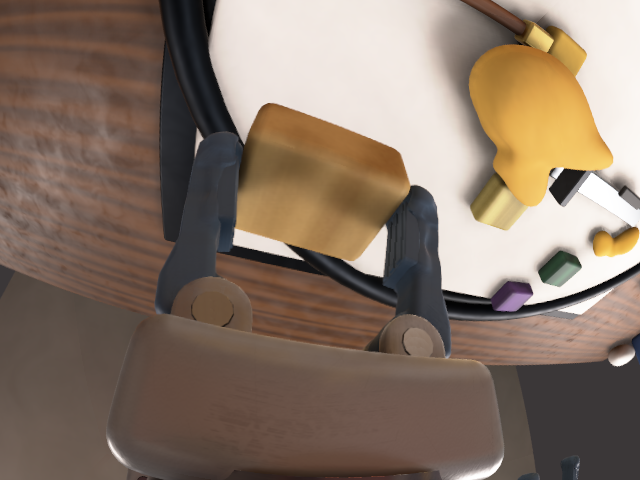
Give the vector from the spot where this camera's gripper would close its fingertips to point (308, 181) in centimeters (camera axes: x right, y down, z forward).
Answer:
(-0.4, 0.3, -1.3)

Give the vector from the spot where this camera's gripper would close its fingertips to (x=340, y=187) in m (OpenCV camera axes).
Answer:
(0.007, 0.004, -0.011)

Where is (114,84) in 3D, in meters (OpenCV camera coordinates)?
(-0.219, -0.166, 0.259)

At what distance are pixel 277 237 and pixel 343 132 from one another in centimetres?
5.0

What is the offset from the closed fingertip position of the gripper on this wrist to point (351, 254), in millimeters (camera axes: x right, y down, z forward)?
(14, 29, 16)

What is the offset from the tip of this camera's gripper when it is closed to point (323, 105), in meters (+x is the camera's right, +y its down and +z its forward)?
(0.003, -0.094, 0.138)

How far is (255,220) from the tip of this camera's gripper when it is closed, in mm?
30

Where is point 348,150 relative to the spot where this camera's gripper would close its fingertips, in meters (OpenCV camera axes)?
(0.010, -0.008, -0.014)

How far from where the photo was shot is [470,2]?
0.172 meters

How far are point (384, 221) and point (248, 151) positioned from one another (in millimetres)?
58

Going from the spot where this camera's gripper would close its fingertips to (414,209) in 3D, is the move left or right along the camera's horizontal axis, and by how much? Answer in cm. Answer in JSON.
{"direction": "right", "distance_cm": 3.4}

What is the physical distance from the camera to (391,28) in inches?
8.08

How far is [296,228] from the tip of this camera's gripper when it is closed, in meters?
0.021

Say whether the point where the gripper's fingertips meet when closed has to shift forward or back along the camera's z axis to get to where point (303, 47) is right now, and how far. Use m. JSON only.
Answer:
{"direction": "forward", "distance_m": 0.099}

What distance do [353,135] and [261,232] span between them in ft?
0.175

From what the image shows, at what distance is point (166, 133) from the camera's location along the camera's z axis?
0.298m

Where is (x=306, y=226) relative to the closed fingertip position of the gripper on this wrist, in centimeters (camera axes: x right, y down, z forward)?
(-0.5, 1.8, 0.4)

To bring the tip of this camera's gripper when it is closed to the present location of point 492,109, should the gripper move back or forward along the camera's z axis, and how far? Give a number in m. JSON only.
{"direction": "forward", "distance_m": 0.080}

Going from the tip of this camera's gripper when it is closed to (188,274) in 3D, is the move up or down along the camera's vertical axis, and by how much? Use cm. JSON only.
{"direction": "down", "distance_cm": 3.1}

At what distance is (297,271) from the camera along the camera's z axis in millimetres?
481
